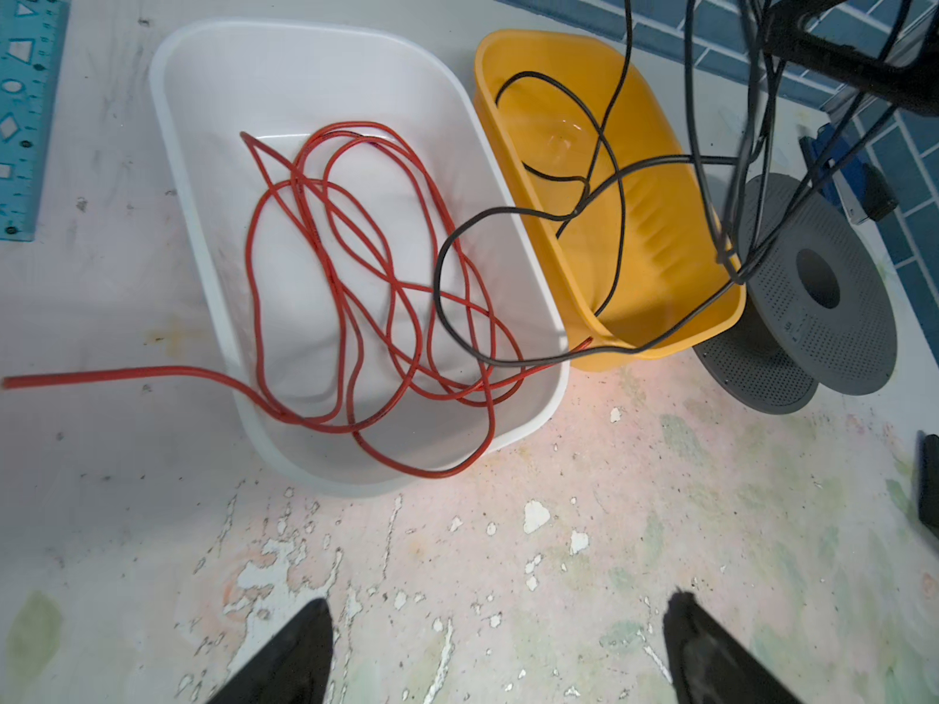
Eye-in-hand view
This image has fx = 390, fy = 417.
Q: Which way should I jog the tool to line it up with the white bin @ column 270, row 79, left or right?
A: Left.
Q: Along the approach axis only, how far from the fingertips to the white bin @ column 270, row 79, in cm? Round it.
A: 23 centimetres.
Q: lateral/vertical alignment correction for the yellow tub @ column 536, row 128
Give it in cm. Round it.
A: 4 centimetres right / 12 centimetres up.
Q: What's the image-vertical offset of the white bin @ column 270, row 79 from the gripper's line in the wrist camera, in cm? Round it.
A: 14 centimetres up.
